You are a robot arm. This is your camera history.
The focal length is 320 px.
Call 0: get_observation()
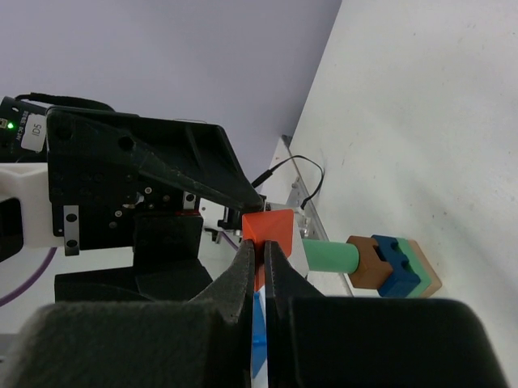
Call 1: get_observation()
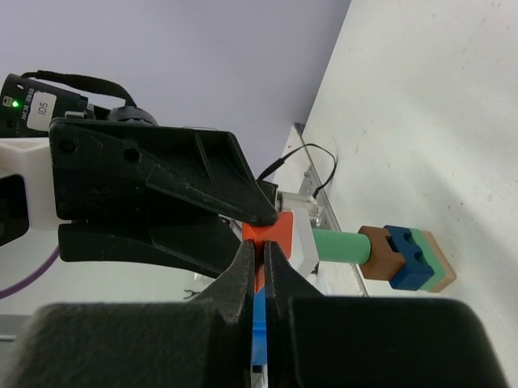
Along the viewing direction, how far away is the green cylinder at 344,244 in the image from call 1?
Approx. 0.291 m.
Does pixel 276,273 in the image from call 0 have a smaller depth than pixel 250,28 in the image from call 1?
Yes.
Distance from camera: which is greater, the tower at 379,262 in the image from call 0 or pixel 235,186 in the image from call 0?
The tower at 379,262 in the image from call 0.
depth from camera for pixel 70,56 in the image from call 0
Approx. 0.674 m.
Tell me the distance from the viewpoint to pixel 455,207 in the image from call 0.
Approx. 0.311 m.
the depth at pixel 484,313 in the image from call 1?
Approx. 0.271 m.
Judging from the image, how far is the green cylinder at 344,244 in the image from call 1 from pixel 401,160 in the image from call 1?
Approx. 0.184 m.
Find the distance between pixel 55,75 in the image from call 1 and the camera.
Approx. 0.232 m.
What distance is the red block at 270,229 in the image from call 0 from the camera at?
Approx. 0.146 m.
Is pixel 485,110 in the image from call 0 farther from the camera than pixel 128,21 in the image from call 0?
No.
